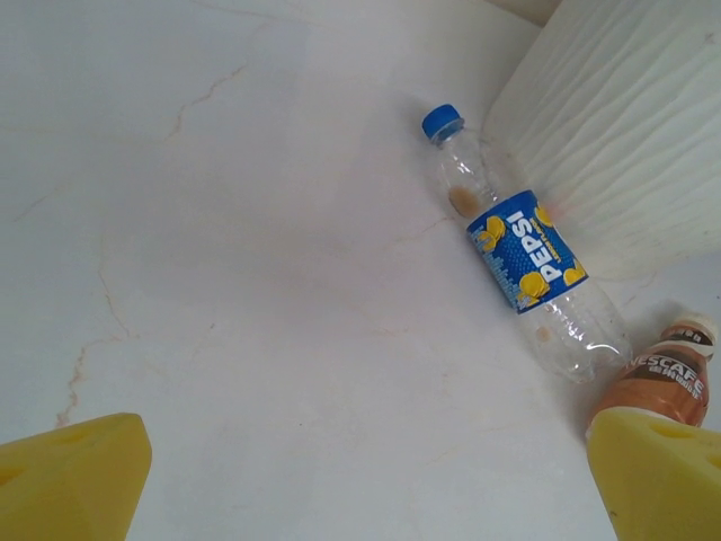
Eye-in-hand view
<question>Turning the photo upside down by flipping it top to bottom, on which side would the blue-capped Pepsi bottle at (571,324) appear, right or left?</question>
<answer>right</answer>
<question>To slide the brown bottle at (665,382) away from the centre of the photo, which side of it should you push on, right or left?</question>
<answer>left</answer>
